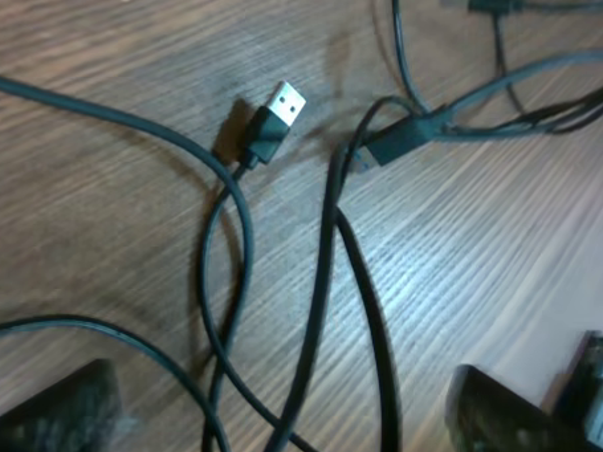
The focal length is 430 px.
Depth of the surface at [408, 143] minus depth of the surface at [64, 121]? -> 7.4 cm.
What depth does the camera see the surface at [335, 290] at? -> 20.0 cm.
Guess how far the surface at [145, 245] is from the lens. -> 14.5 cm.
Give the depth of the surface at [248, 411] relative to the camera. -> 17.2 cm.
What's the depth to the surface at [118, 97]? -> 13.9 cm.
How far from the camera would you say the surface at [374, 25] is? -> 21.4 cm.
